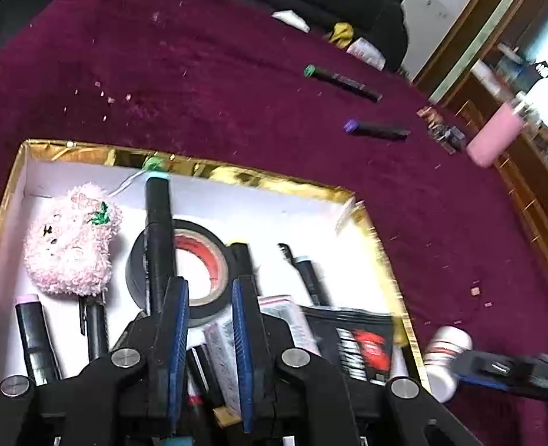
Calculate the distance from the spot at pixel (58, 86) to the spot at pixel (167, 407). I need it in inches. 10.3 in.
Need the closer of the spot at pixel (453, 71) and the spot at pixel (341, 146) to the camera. The spot at pixel (341, 146).
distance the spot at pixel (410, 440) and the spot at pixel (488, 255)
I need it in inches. 19.1 in.
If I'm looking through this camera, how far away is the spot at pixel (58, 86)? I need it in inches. 9.0 in.
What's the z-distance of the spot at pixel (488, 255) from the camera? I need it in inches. 17.7 in.
